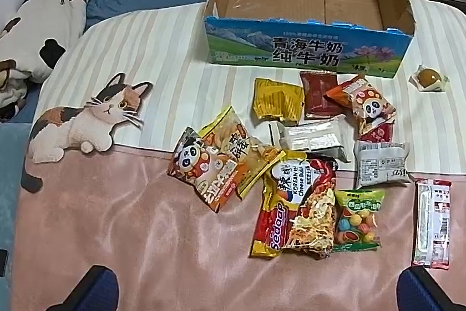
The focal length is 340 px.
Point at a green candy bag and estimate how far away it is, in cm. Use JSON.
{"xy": [356, 222], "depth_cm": 47.9}
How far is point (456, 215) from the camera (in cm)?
47.5
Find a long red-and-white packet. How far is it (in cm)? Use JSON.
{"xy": [435, 224], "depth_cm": 46.9}
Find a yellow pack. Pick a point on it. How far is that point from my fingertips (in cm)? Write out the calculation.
Where the fingertips would meet: at (253, 253), depth ≈ 13.1 cm
Yellow pack: at (279, 98), depth ≈ 55.8 cm
Ahead = object depth - fingertip depth = 55.8 - 13.1 = 42.7 cm
Right of the fingertips ≈ 4.2 cm
Down from the fingertips ≈ -14.4 cm
Distance = sqrt(ahead^2 + right^2 + down^2) = sqrt(42.7^2 + 4.2^2 + (-14.4)^2) = 45.3 cm
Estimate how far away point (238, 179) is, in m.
0.511
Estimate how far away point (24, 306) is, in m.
0.435
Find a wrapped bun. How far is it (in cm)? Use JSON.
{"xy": [430, 78], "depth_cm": 55.8}
